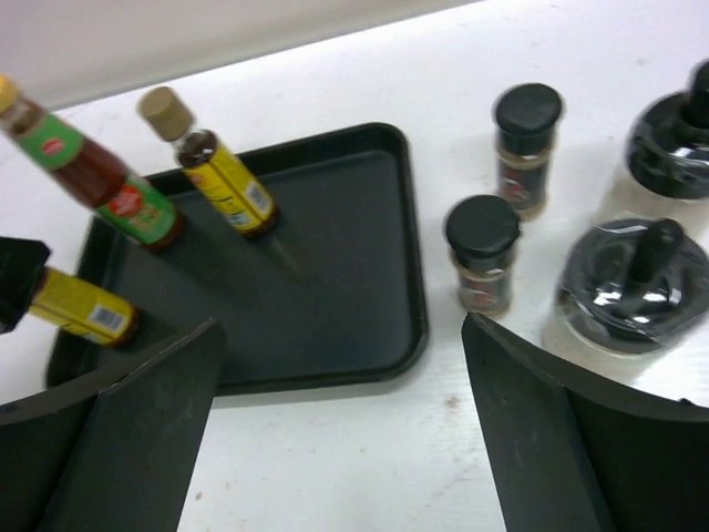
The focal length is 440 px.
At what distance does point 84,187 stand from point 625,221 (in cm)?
38.3

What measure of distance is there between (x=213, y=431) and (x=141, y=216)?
0.204 m

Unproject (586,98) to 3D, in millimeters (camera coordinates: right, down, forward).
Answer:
(203, -152, 381)

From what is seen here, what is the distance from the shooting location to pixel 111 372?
9.7cm

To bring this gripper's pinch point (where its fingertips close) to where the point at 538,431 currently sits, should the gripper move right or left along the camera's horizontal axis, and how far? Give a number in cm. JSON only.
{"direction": "right", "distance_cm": 4.2}

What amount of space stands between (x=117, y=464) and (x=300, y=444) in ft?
0.814

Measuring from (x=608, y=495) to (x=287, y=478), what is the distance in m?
0.284

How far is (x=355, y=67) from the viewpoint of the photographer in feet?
1.589

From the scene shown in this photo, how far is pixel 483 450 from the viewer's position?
0.282 meters

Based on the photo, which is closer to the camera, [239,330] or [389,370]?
[389,370]

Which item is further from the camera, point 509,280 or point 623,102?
point 623,102

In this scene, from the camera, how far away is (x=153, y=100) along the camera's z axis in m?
0.295

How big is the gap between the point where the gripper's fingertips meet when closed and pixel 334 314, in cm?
20.6

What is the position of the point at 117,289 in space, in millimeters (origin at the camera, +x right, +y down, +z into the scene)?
(-240, 20, 435)

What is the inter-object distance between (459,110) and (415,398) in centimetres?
27.1

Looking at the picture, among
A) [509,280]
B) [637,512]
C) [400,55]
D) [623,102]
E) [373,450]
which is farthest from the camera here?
[400,55]

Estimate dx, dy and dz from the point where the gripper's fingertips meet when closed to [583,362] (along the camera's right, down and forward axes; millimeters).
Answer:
(129, 32, 88)

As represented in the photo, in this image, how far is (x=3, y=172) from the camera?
0.594m

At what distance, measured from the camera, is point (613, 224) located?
21.1cm

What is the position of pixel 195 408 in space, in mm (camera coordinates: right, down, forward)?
(-46, 40, 124)

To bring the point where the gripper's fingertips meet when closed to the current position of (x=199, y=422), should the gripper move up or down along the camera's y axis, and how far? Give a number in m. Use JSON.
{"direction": "down", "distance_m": 0.026}

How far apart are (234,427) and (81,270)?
0.236 metres

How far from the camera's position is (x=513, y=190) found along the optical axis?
315 millimetres

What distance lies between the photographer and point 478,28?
45.8 cm

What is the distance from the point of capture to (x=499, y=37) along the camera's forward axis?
1.456 feet

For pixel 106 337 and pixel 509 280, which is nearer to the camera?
pixel 509 280

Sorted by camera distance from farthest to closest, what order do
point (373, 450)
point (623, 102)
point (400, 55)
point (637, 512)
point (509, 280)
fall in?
point (400, 55) > point (623, 102) > point (373, 450) > point (509, 280) > point (637, 512)
